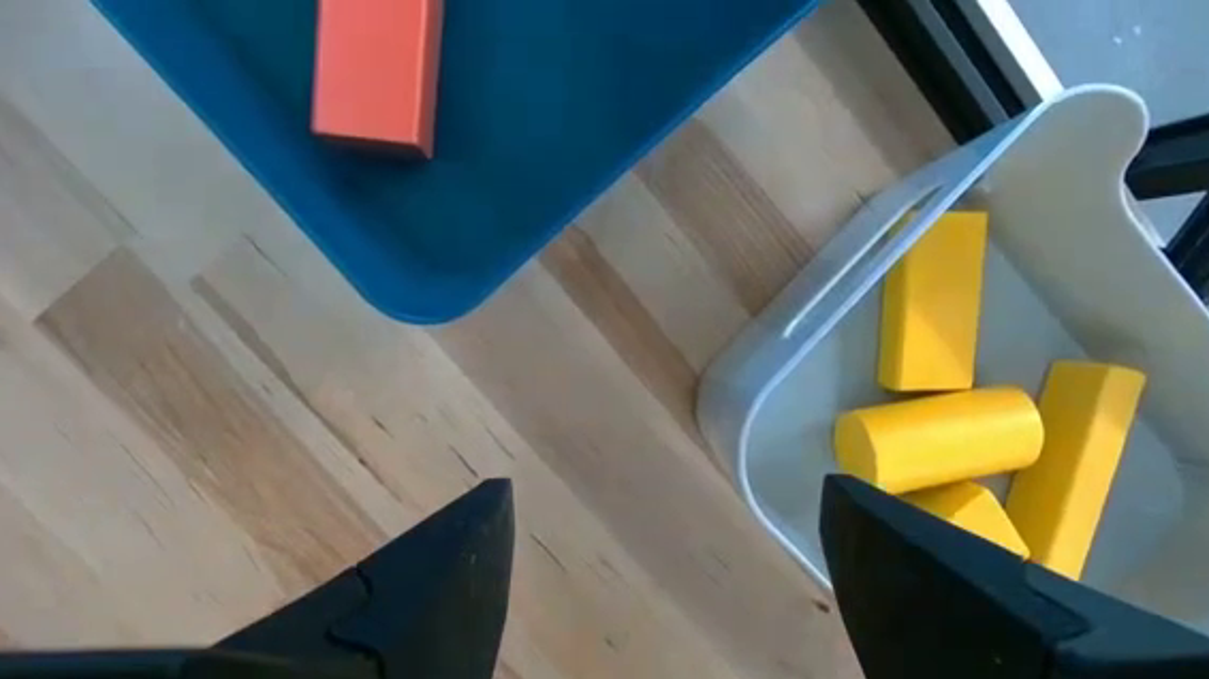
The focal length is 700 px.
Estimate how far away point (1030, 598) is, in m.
0.066
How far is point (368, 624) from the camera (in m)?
0.063
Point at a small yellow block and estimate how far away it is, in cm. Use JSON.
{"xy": [917, 445], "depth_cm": 22.5}
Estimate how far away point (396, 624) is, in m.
0.064
